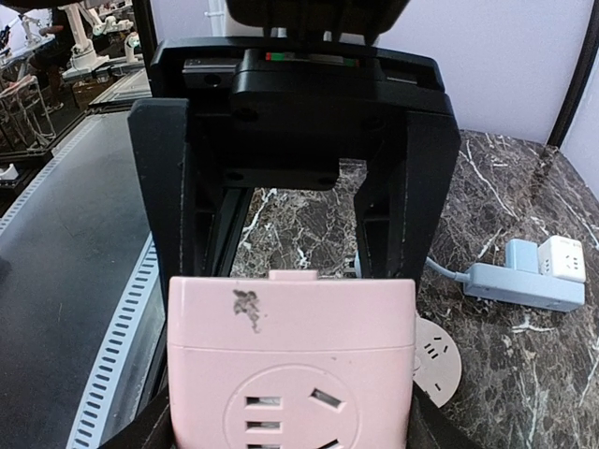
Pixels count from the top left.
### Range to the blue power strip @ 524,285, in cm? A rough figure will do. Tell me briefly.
The depth of the blue power strip @ 524,285 is 30 cm.

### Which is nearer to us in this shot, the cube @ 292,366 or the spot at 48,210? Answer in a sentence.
Comparing the cube @ 292,366 with the spot at 48,210, the nearer to the camera is the cube @ 292,366.

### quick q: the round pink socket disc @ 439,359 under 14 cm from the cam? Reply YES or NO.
NO.

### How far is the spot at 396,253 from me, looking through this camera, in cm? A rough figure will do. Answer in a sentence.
The spot at 396,253 lies at roughly 10 cm from the camera.

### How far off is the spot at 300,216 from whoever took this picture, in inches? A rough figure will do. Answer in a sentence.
The camera is separated from the spot at 300,216 by 17 in.

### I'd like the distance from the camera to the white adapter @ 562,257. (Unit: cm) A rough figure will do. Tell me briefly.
The white adapter @ 562,257 is at a depth of 30 cm.

